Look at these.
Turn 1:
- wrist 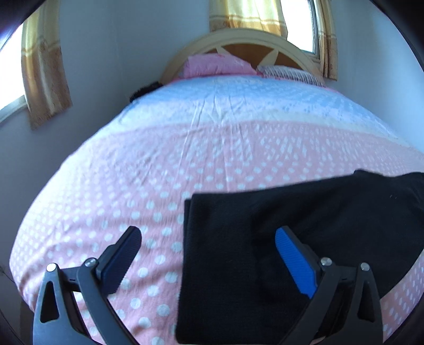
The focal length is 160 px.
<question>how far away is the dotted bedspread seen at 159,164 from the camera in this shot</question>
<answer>Its depth is about 22.3 cm.</answer>
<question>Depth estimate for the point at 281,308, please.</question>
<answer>It's roughly 7.2 cm from the lens.</answer>
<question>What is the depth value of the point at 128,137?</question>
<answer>It's about 31.2 cm away.</answer>
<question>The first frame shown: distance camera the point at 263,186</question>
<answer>I'd say 17.7 cm.</answer>
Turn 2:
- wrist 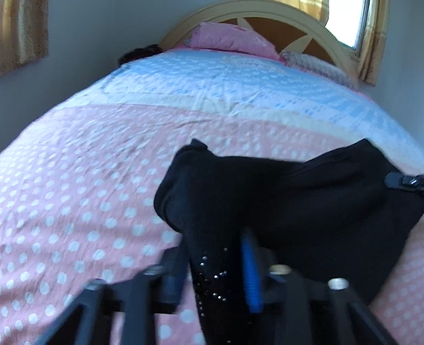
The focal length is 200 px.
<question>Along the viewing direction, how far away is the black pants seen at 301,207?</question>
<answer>The black pants seen at 301,207 sits about 15.0 cm away.</answer>
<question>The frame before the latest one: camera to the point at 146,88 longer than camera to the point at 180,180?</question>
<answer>yes</answer>
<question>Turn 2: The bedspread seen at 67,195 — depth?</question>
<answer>I'd say 15.6 cm.</answer>
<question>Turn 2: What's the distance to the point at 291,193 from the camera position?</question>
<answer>Around 16.0 cm.</answer>
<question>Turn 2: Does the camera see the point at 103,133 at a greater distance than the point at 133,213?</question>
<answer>yes</answer>
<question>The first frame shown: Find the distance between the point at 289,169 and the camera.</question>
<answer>Maybe 19.7 cm.</answer>
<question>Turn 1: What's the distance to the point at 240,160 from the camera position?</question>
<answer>Roughly 21.9 cm.</answer>
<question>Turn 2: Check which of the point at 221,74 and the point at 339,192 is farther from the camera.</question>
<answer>The point at 221,74, it's more distant.</answer>
